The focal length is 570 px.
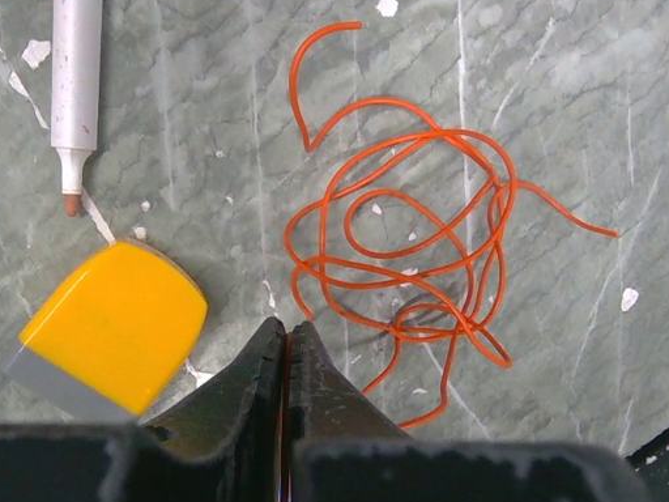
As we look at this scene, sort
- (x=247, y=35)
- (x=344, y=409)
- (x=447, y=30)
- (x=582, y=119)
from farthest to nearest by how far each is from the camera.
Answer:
1. (x=582, y=119)
2. (x=447, y=30)
3. (x=247, y=35)
4. (x=344, y=409)

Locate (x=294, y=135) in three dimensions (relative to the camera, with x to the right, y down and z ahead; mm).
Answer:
(-14, -39, 191)

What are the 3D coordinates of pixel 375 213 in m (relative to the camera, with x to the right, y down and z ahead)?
(0.015, -0.013, 0.204)

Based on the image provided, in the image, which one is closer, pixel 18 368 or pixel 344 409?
pixel 344 409

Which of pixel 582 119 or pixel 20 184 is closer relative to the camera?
pixel 20 184

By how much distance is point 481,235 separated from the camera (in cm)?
22.0

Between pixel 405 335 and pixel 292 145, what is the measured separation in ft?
0.271

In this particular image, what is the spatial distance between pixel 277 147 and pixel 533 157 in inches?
3.98

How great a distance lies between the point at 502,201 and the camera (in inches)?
8.67

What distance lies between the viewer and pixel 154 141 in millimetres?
177

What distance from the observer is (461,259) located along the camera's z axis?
8.59 inches

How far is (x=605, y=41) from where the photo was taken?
22.3 cm

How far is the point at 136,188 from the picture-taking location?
0.177 meters

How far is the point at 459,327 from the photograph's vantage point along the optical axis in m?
0.220

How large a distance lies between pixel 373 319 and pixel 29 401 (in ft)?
0.395

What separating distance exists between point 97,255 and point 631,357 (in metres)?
0.226

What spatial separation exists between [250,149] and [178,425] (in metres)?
0.124

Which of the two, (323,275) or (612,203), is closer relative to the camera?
(323,275)

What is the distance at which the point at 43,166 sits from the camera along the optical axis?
16.8 centimetres

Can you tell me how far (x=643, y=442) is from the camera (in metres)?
0.265

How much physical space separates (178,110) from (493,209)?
0.121 m

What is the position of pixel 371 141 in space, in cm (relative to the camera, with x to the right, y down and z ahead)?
(1.3, -3.8, 20.0)

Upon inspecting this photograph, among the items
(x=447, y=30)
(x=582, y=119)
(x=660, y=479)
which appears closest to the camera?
(x=447, y=30)
